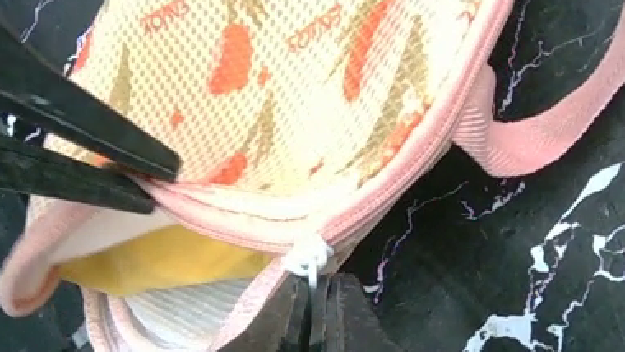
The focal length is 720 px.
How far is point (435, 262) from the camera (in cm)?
21.5
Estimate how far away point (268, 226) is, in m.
0.14
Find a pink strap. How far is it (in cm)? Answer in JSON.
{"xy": [515, 148], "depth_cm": 19.7}
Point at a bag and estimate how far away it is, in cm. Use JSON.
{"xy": [288, 43], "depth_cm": 18.9}
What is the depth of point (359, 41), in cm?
17.4
